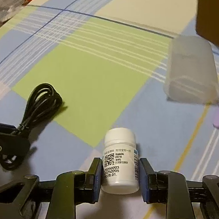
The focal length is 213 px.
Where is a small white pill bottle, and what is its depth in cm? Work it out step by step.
Pixel: (120, 157)
Edge pixels: (120, 127), (120, 194)
Size in pixels = 194 − 127 = 67 px
True size ≈ 4.6 cm
Distance = focal length × true size / size in pixels = 213 × 4.6 / 67 = 14.6 cm
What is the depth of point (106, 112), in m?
0.208
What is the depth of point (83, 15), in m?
0.320
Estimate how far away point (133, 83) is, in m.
0.224
